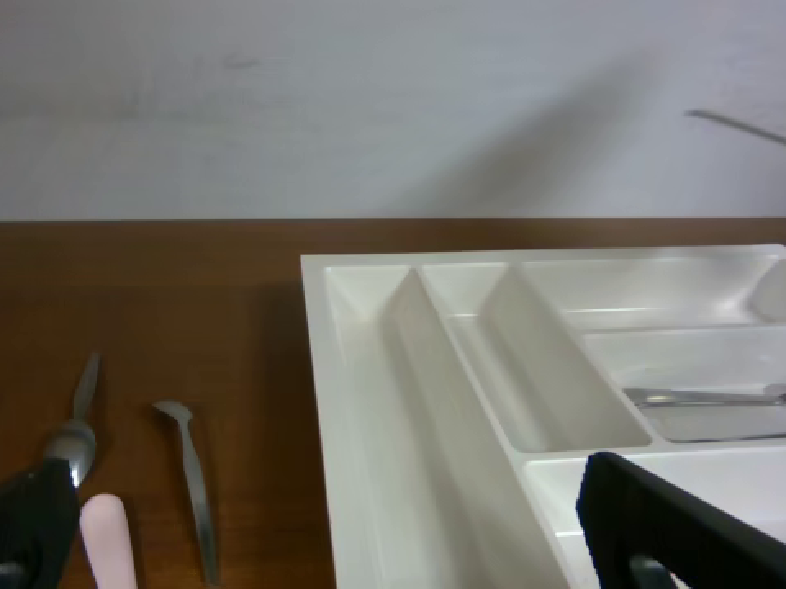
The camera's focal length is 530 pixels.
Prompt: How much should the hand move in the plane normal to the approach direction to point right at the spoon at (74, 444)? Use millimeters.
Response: left 149, then down 140

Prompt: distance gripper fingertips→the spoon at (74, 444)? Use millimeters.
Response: 263

